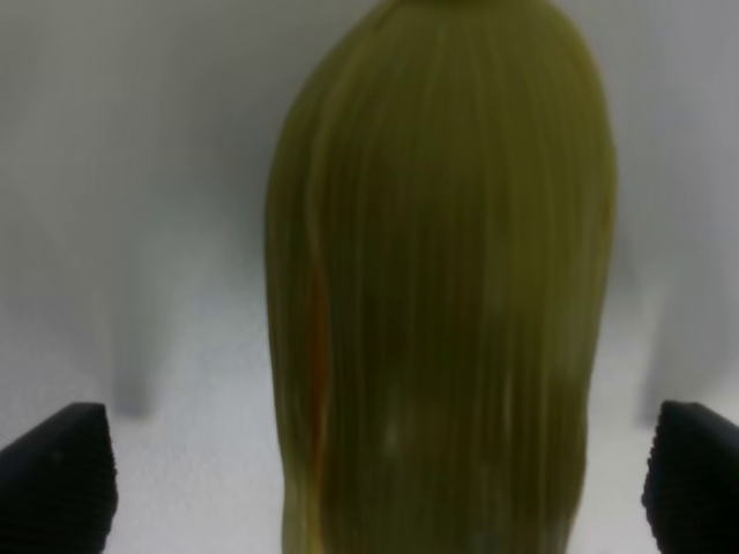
Prompt: Checking: how far is pixel (x=219, y=438) from my camera right now?
Response: 13.7 centimetres

Prompt: Checking: how far is pixel (x=671, y=428) from my camera right now?
Response: 11.1 centimetres

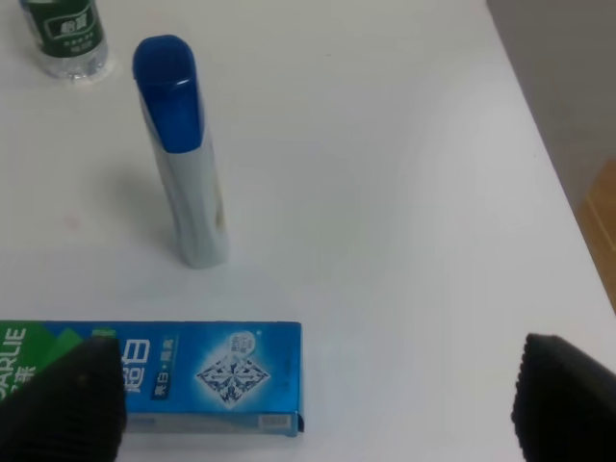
Prompt: Checking: how far is pixel (x=568, y=306) from my camera right now?
Response: 42.8 centimetres

Prompt: Checking: how far is pixel (x=361, y=159) from my camera right now?
Response: 50.6 centimetres

